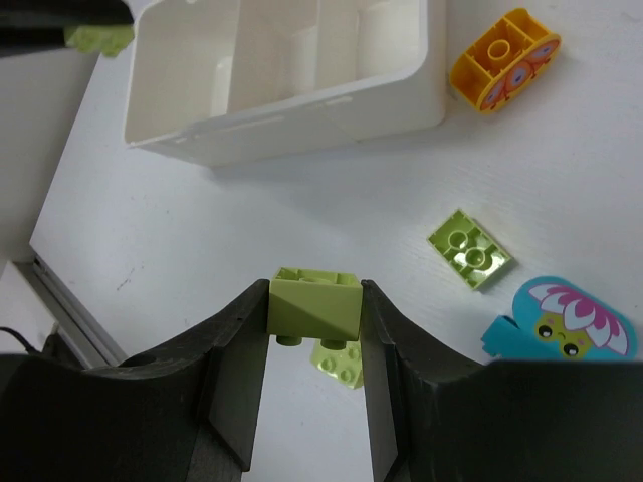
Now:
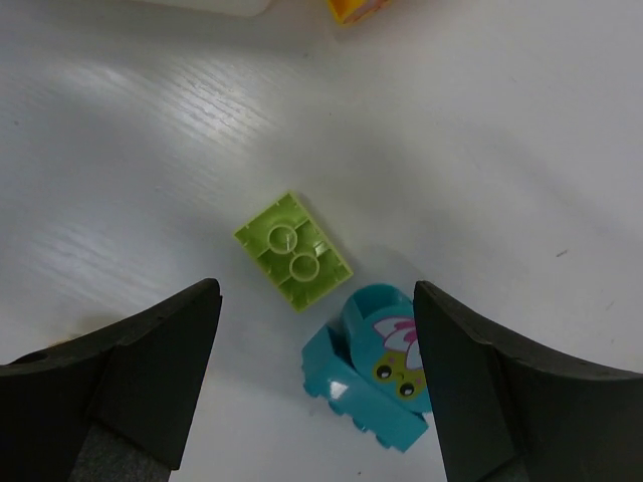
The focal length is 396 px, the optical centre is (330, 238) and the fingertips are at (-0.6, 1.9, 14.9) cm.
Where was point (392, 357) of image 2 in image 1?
[550, 319]
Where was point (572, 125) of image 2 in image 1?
out of view
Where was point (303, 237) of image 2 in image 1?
[472, 238]
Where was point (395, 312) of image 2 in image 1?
[546, 280]
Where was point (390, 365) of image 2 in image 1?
[549, 325]
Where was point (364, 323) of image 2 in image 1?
[520, 290]
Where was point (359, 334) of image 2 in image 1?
[518, 299]
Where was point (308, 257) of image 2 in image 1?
[477, 251]
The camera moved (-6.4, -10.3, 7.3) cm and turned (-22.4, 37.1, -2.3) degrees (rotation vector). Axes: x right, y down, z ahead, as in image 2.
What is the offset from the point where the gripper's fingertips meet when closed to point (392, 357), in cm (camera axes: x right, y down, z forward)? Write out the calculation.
Match in image 1: (550, 319)
Lens distortion: small
With the camera's turn undone = (550, 319) rotated by (22.4, -37.1, 2.3) degrees = (271, 159)
Disparity in y = 159 - 357 = -198 px
Pixels from centre = 159 - 238 = -79 px
Depth = (focal length * move down - pixels from centre * move ahead) / disparity = (396 * (-10.3) - (-79) * 7.3) / (-198) = (-4078.8 - (-576.7)) / (-198) = -3502.1 / (-198) = 17.7 cm
Right of the camera = (x - centre x) * depth / focal length = (392 - 330) * 17.7 / 396 = 2.8 cm
Down from the camera = (y - centre y) * depth / focal length = (357 - 238) * 17.7 / 396 = 5.3 cm
From the fingertips = (right, down, depth) - fingertips = (2.8, 5.3, 17.7) - (-0.6, 1.9, 14.9) = (3.4, 3.4, 2.8) cm
Is that point where the fingertips would close? no
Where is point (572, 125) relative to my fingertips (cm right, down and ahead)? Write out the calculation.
Match in image 1: out of view, so can't triangulate
Depth by eye ≈ 19.4 cm
Right of the camera ≈ 12.0 cm
Down from the camera ≈ -5.6 cm
From the fingertips = (right, down, depth) - fingertips = (12.0, -5.6, 19.4) - (-0.6, 1.9, 14.9) = (12.6, -7.5, 4.5) cm
Is that point where the fingertips would close? no
